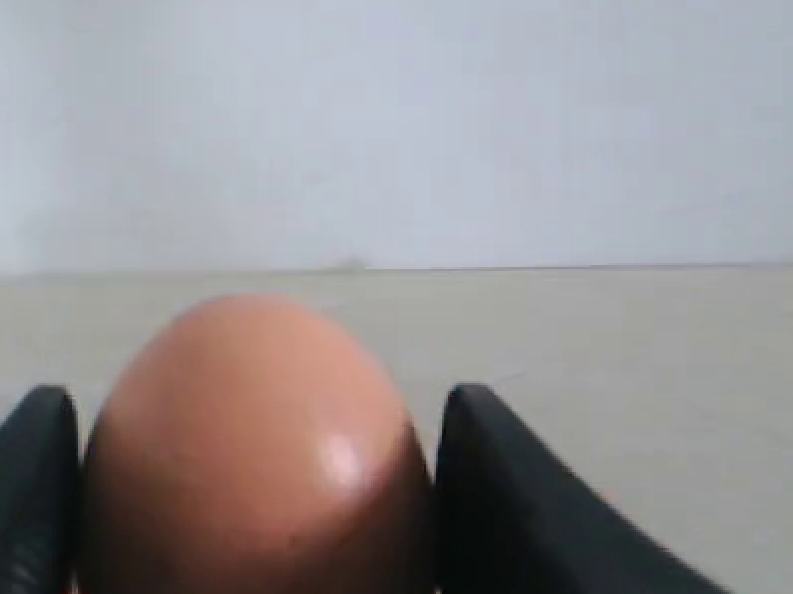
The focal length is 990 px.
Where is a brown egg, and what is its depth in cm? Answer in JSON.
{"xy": [257, 566], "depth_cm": 9.3}
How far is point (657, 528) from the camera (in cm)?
41.1
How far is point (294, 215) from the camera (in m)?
0.57
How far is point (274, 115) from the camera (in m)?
0.53
